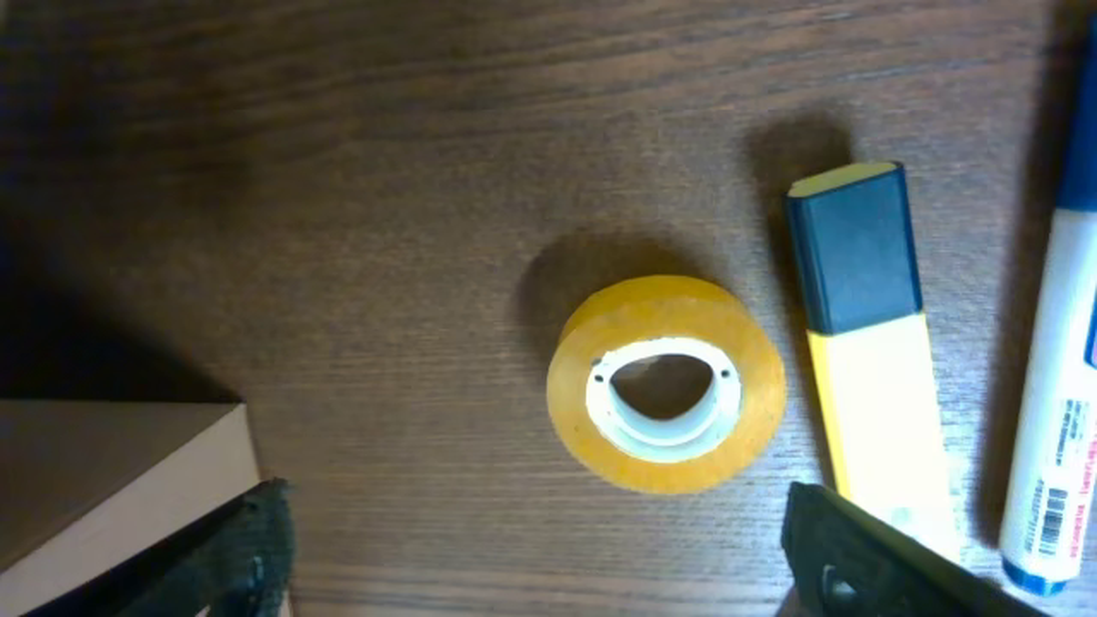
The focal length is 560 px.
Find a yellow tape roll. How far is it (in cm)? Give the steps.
Pixel: (657, 316)
Edge pixels: (547, 384), (784, 384)
Size in the image = 784 - 547 = 237 px
Physical size ≈ 5.6 cm
Depth = focal length · physical size / size in the image = 560 · 5.6 / 237 = 13.2 cm
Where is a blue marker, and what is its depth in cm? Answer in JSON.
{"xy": [1049, 499], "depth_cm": 13.6}
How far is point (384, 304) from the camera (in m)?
0.16
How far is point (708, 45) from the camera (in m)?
0.13
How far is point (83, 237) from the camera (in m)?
0.16
